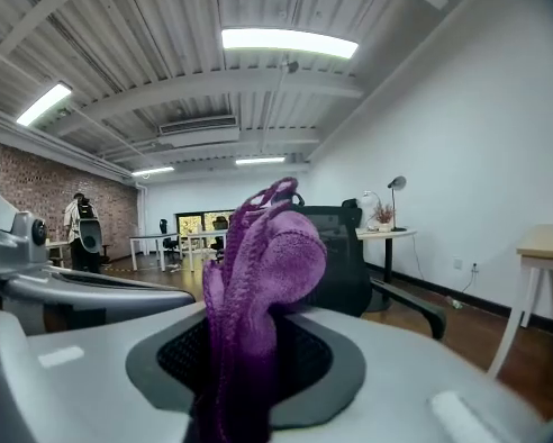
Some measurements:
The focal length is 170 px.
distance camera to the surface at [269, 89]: 2.0 m
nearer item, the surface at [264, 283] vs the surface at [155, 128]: the surface at [264, 283]
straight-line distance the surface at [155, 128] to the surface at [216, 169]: 2.1 m
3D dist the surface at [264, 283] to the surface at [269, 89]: 2.6 m
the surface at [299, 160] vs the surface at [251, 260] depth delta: 5.0 m
